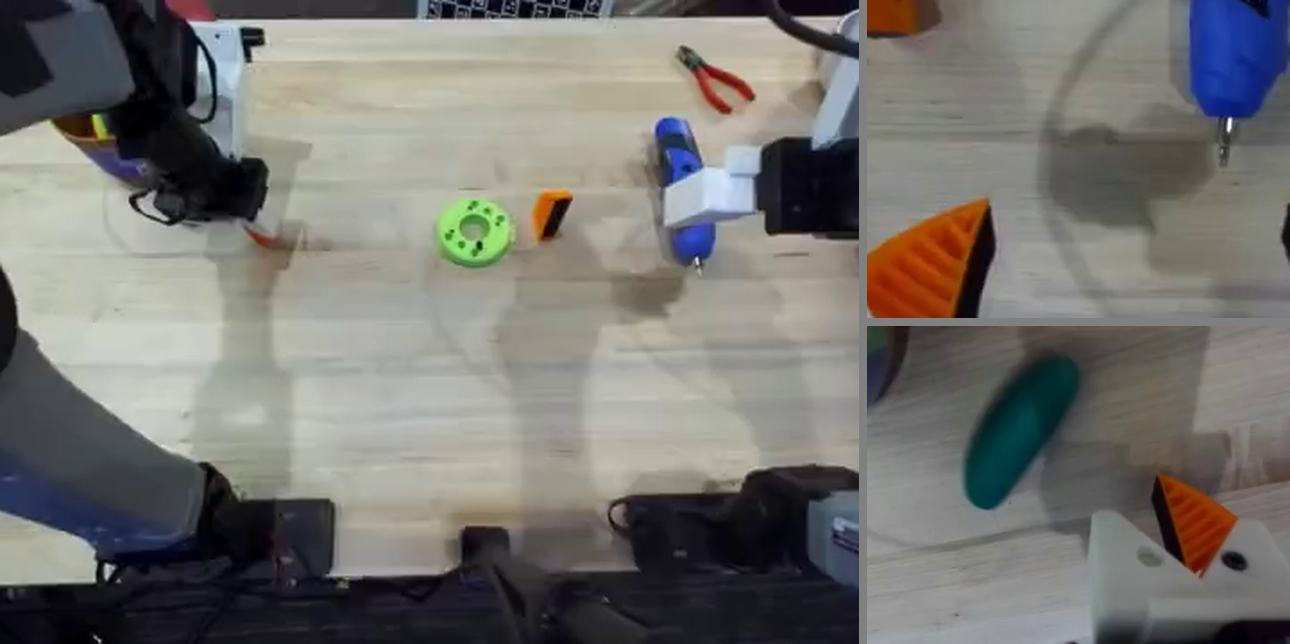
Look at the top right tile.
Does pixel [1252, 47] sit beyond the 100 mm mark from the camera? Write 1 for yes and 0 for no.
Answer:
1
Along the viewing direction, how far away is pixel [946, 54] in millimeters?
Answer:
336 mm
Estimate depth: pixel [1179, 261]. I need it in millimeters.
Answer:
337 mm
Guess how far pixel [1041, 168] is from the lens. I need it in millimeters.
Answer:
339 mm
How much distance separates the camera from pixel [1033, 280] in millimeters?
Answer:
352 mm
Measure the straight-line distance from pixel [1227, 245] to pixel [1033, 280]. I need it in millimeters.
Answer:
112 mm
Estimate the true distance between pixel [1041, 168] and pixel [1252, 47]. I need it in millimeters.
Answer:
132 mm
